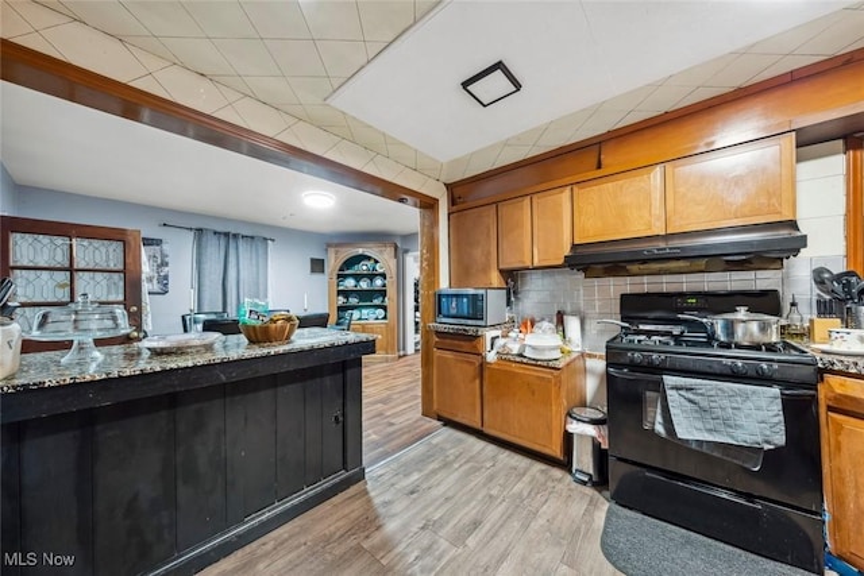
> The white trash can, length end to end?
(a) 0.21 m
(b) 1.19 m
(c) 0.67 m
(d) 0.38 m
(d)
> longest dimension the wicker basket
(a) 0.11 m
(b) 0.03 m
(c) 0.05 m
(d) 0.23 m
(d)
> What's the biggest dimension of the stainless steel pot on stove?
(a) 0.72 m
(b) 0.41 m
(b)
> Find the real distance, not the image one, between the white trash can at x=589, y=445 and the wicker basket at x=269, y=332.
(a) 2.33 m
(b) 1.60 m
(b)
